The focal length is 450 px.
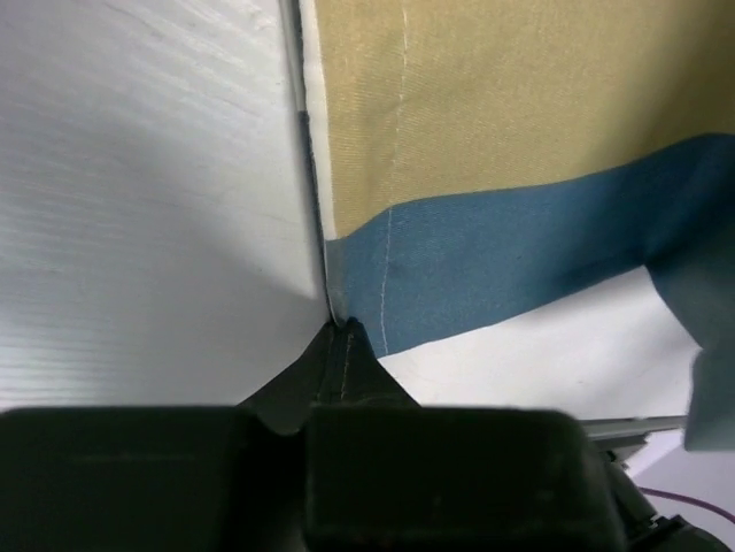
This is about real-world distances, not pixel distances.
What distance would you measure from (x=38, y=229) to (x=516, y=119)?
0.115 meters

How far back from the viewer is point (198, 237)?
0.106 meters

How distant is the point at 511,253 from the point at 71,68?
135 mm

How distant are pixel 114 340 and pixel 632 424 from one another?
0.467 meters

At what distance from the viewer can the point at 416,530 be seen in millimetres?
29

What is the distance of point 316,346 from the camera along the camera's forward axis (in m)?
0.116

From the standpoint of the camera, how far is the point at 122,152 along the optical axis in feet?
0.283

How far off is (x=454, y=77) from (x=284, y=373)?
77 millimetres

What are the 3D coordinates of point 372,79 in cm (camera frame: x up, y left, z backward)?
(4.3, -0.3, -9.6)

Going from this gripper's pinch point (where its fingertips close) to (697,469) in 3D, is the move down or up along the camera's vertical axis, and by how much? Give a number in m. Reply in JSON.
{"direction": "down", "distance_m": 0.233}

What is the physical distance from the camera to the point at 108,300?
0.356ft

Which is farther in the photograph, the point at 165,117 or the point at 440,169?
the point at 440,169

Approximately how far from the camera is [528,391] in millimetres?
261

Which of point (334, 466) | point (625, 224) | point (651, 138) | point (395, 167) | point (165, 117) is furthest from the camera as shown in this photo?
point (625, 224)

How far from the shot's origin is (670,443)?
22.59 inches

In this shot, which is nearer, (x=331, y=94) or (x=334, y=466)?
(x=334, y=466)

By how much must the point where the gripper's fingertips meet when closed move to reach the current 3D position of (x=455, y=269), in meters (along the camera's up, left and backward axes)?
(0.020, -0.038, -0.004)

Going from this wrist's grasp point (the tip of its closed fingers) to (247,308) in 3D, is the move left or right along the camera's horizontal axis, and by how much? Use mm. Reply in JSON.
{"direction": "left", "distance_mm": 26}

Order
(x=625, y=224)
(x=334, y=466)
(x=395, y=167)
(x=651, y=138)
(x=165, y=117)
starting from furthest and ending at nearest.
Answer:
(x=625, y=224)
(x=651, y=138)
(x=395, y=167)
(x=165, y=117)
(x=334, y=466)

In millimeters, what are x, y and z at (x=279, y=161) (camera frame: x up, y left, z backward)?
(27, 18, -101)

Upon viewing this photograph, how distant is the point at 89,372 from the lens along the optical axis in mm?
122

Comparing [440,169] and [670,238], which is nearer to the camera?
[440,169]

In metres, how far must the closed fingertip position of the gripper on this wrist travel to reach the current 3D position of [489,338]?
0.079

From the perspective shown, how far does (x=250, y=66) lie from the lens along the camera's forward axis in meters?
0.085

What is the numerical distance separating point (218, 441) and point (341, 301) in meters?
0.108

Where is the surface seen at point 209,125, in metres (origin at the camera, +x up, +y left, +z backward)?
(0.031, 0.030, -0.089)

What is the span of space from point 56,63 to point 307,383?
7.1cm
